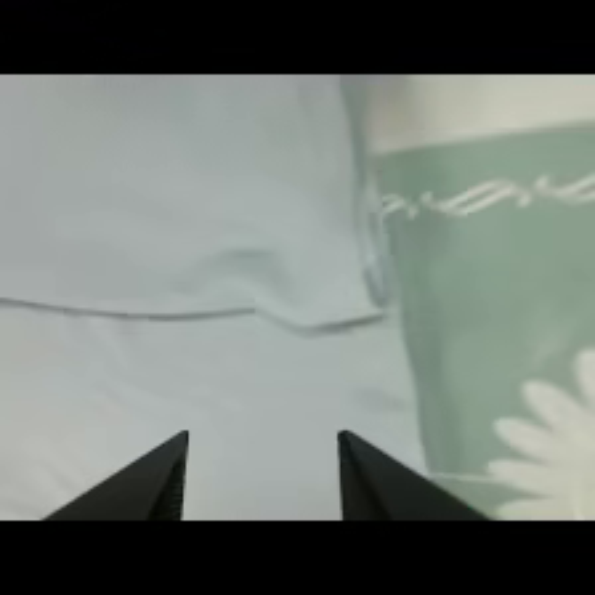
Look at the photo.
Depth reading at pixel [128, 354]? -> ~329mm.
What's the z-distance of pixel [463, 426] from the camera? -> ~254mm.
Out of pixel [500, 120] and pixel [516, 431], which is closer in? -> Pixel [500, 120].
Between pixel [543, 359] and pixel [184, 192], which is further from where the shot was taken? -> Pixel [184, 192].
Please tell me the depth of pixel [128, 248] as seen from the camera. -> ~290mm.
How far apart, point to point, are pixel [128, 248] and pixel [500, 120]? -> ~171mm.
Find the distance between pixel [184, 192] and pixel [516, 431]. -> ~169mm.
